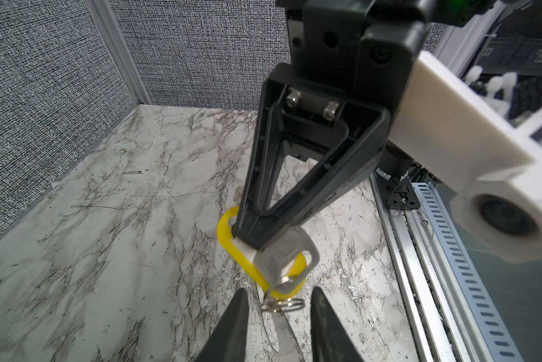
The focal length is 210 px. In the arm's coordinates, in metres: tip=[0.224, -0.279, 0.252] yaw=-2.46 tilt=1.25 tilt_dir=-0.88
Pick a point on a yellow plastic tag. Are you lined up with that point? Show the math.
Yellow plastic tag: pixel (228, 240)
Where the gripper would land, going straight down: (276, 300)
Offset right in the image ~ -0.022 m
Offset up in the image ~ 0.020 m
Image right, in the arm's axes = (cos(yaw), sin(yaw)) = (cos(-2.46), sin(-2.46)) = (-0.777, -0.630)
Image up, in the arm's axes = (-sin(yaw), cos(yaw)) = (0.630, -0.777)
Move = offset right * image right + offset up * image up = -0.022 * (-0.777, -0.630) + 0.020 * (0.630, -0.777) = (0.030, -0.002) m
Goal = tip + move = (0.224, -0.279) + (0.030, -0.002) = (0.254, -0.281) m
Length of the move = sqrt(0.030**2 + (-0.002)**2) = 0.030 m
Lined up (within 0.02 m)? 0.030 >= 0.02, so no
